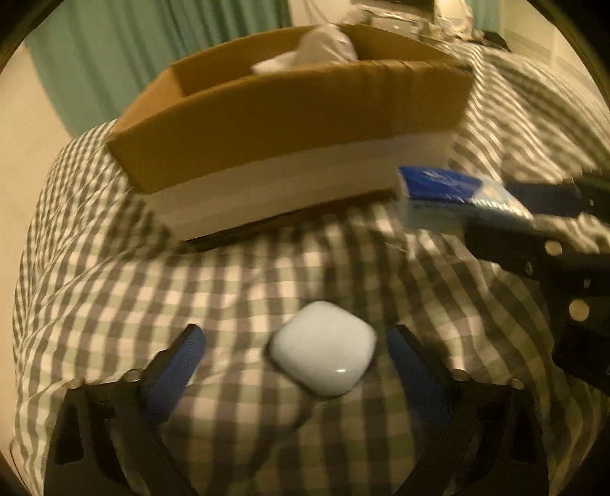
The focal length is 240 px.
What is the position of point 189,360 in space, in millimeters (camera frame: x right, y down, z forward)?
(-47, 44, 90)

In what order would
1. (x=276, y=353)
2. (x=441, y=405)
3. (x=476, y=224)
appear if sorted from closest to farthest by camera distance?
(x=441, y=405) < (x=476, y=224) < (x=276, y=353)

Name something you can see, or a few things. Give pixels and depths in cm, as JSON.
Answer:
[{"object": "white earbud case", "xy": [324, 347], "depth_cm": 10.1}, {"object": "box", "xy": [289, 129], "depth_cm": 9.6}, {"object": "checked bedspread", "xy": [236, 275], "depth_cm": 15.0}]

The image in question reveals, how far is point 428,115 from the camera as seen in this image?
0.100m

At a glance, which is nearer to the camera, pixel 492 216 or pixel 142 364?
pixel 492 216

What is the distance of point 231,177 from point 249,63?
189 millimetres

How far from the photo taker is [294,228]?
0.169 m

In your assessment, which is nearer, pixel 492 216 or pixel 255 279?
pixel 492 216

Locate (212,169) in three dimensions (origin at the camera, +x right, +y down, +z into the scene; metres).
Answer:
(-0.042, -0.046, 0.105)

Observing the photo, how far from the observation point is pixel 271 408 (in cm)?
9.2

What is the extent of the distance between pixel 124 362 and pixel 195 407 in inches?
2.03

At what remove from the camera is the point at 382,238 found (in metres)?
0.153

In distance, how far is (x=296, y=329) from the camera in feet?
0.371

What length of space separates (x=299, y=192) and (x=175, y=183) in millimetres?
71

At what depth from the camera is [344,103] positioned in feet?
0.290

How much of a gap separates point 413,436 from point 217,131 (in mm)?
152

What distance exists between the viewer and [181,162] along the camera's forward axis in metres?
0.096

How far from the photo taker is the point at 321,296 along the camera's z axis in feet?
0.459
